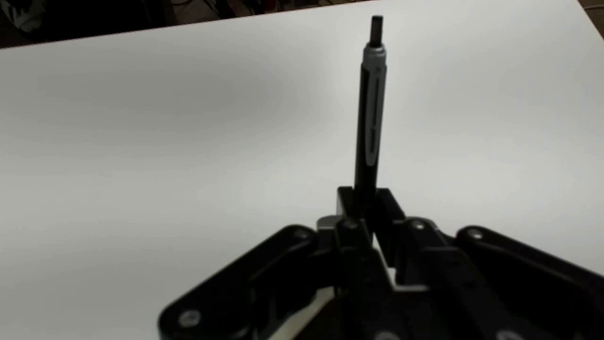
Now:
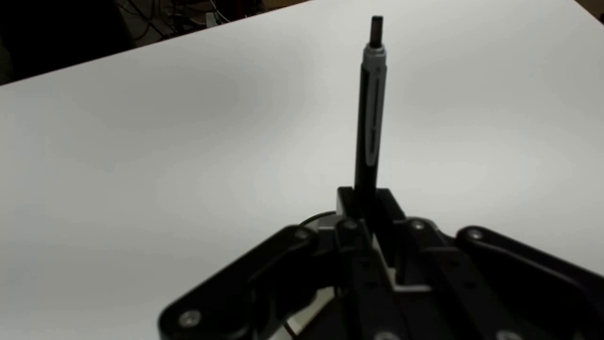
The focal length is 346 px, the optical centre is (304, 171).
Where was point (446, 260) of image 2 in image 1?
on the gripper
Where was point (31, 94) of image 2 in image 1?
[54, 59]
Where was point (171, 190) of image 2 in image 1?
[166, 178]
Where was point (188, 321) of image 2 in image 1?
on the gripper
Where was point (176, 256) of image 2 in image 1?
[159, 241]
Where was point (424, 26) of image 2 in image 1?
[446, 53]
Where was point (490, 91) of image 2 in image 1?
[493, 135]
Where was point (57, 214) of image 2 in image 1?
[61, 181]
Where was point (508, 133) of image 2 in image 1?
[500, 181]
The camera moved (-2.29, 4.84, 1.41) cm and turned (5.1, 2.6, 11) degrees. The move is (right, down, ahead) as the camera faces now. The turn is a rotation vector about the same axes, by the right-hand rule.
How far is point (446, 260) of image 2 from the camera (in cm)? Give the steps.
In image 1: it moves with the camera, so can't triangulate
Depth: about 10.0 cm
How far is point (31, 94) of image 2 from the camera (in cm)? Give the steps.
In image 1: (54, 59)
Lens distortion: small
Without the rotation = (54, 59) rotated by (-5.1, -2.6, -11) degrees = (20, 140)
Disparity in y = 140 - 94 = 46 px
Pixels from centre = 140 - 171 = -31 px
Depth = (focal length * move down - pixels from centre * move ahead) / disparity = (346 * 4.84 - (-31) * 1.41) / 46 = (1674.64 - (-43.71)) / 46 = 1718.35 / 46 = 37.4 cm
